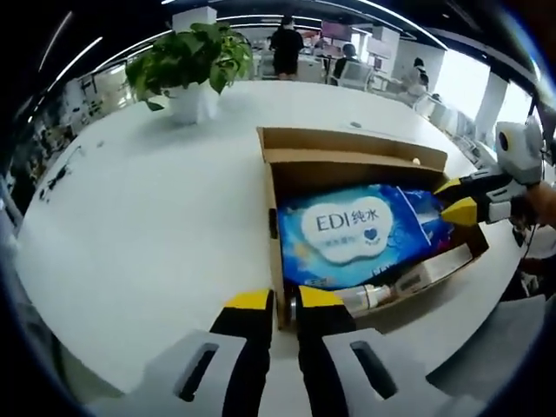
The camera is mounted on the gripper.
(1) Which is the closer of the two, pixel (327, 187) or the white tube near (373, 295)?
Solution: the white tube near (373, 295)
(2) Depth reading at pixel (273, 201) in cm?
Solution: 15.4cm
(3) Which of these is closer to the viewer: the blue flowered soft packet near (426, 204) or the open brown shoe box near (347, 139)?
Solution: the blue flowered soft packet
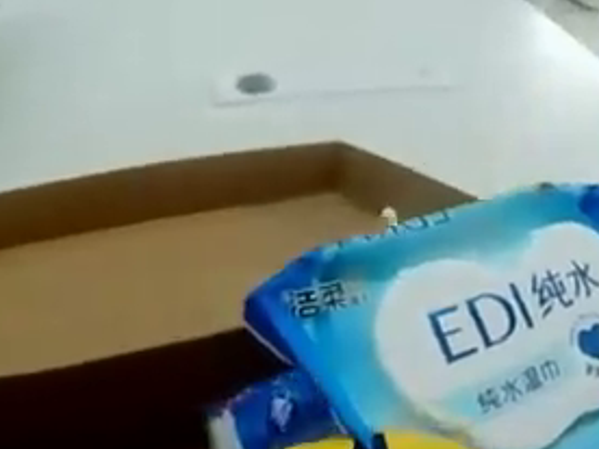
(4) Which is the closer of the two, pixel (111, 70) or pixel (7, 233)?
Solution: pixel (7, 233)
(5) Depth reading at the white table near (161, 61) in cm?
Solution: 49.3cm
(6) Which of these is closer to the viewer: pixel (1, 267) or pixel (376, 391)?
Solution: pixel (376, 391)
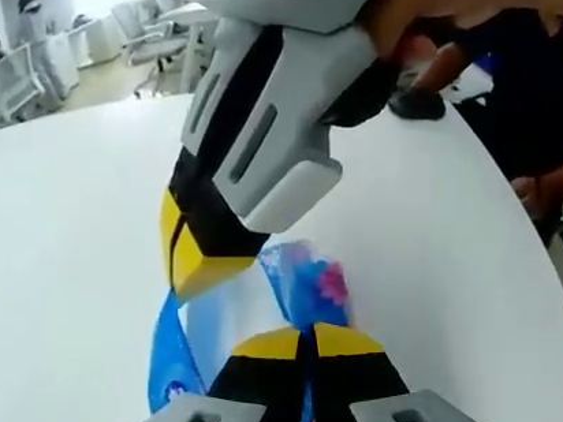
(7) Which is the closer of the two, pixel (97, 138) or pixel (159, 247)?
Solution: pixel (159, 247)
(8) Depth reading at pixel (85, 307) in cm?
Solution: 18.4cm
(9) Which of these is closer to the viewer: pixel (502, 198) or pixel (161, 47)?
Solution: pixel (502, 198)
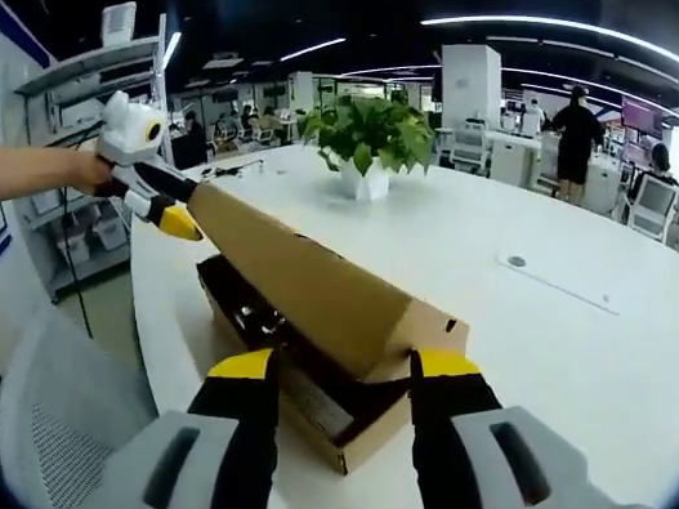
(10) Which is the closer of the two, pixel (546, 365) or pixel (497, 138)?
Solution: pixel (546, 365)
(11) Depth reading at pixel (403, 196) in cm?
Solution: 78.5cm
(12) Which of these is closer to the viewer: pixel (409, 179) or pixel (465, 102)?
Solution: pixel (409, 179)
